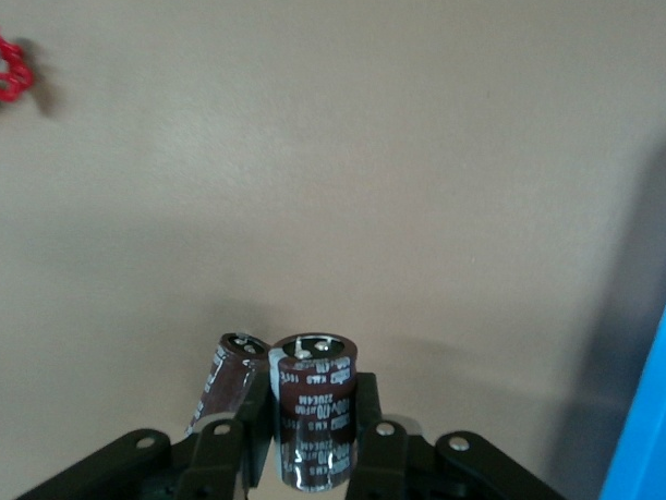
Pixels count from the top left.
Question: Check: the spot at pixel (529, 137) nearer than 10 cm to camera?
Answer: no

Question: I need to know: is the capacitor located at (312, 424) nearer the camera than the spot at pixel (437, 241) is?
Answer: yes

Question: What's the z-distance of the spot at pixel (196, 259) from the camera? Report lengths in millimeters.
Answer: roughly 255 mm

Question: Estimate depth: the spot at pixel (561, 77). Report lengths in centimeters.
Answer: roughly 22.0 cm

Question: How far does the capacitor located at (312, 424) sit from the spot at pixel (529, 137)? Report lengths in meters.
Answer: roughly 0.184 m

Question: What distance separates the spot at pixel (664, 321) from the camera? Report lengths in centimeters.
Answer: roughly 19.0 cm

